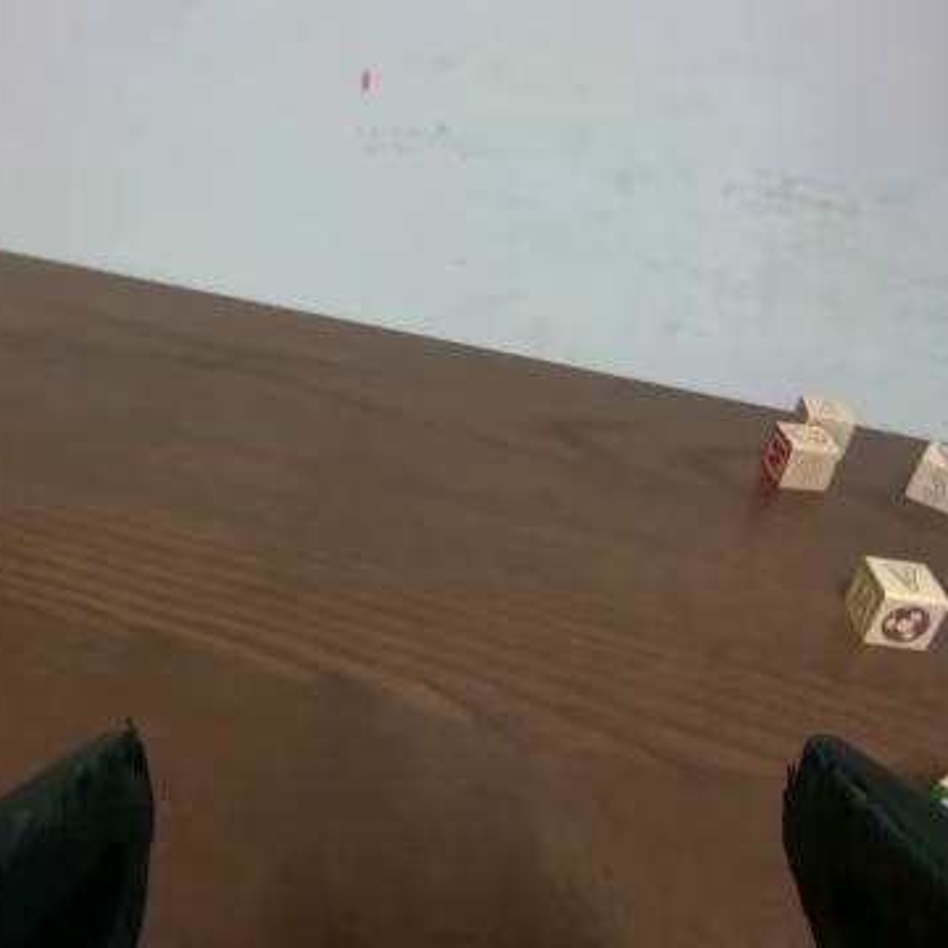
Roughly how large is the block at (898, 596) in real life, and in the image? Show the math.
Actual size ≈ 4.0 cm
Edge pixels: (891, 647), (903, 561)
Size in the image = sqrt((903 - 891)^2 + (647 - 561)^2) = 87 px
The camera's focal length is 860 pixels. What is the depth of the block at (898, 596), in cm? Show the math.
Distance = focal length * actual size / size in the image = 860 * 4.0 / 87 = 39.5 cm
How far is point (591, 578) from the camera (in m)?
0.41
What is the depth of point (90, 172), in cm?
61.5
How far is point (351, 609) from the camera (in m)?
0.37
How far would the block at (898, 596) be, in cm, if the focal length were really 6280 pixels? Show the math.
Distance = focal length * actual size / size in the image = 6280 * 4.0 / 87 = 288.7 cm
